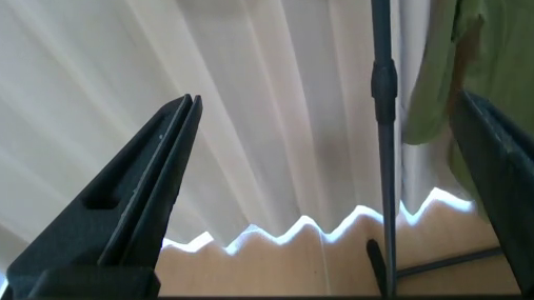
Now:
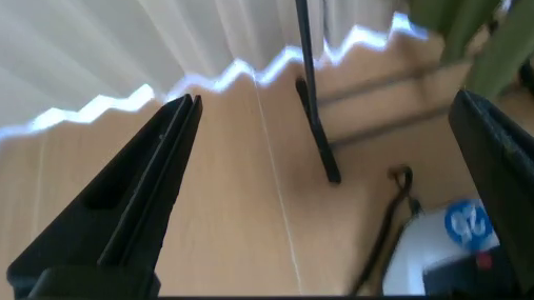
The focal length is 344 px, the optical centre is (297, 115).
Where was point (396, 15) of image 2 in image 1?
hidden
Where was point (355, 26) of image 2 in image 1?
[435, 189]
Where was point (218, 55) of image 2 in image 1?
[285, 212]
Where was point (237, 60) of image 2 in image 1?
[304, 217]
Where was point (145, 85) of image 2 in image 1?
[206, 233]
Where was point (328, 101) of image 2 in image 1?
[404, 271]
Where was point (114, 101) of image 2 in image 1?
[175, 244]
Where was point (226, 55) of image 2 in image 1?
[294, 212]
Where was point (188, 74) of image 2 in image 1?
[251, 226]
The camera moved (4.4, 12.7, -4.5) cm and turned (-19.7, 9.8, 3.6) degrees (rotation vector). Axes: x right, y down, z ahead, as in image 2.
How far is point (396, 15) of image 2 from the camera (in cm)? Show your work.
Same point in image 1: hidden, so can't triangulate
Depth ≈ 120.9 cm
